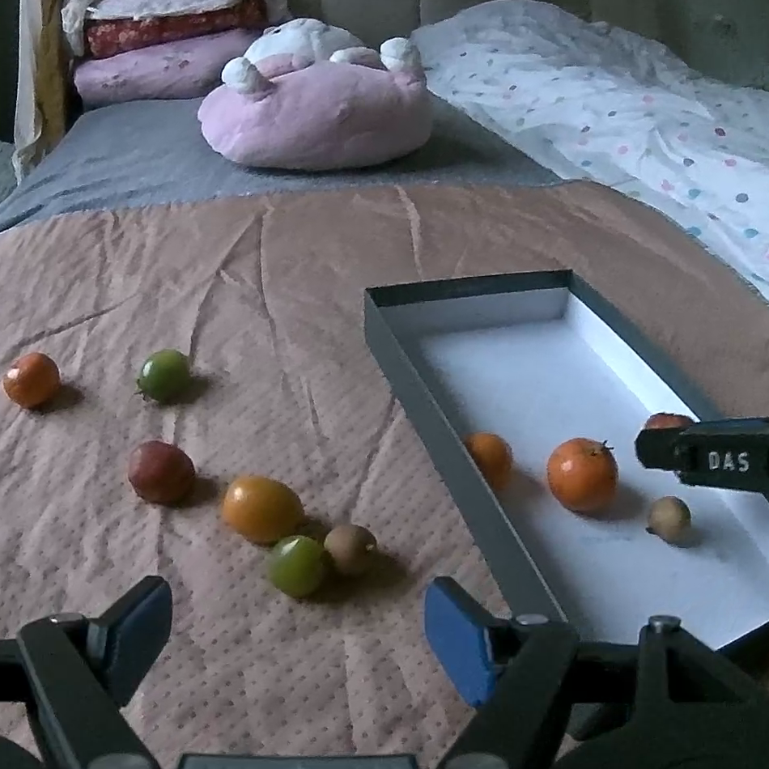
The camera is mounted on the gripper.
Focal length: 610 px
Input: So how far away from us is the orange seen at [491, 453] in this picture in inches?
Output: 11.9
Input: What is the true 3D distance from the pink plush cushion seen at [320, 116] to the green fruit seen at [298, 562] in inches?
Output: 23.0
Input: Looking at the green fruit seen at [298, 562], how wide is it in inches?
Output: 1.0
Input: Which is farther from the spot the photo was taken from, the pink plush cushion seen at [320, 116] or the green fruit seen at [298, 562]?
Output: pink plush cushion
